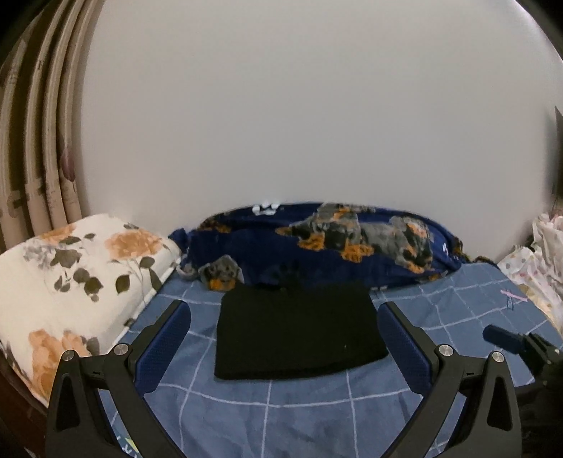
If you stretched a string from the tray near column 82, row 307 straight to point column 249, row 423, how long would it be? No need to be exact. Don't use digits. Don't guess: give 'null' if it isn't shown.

null

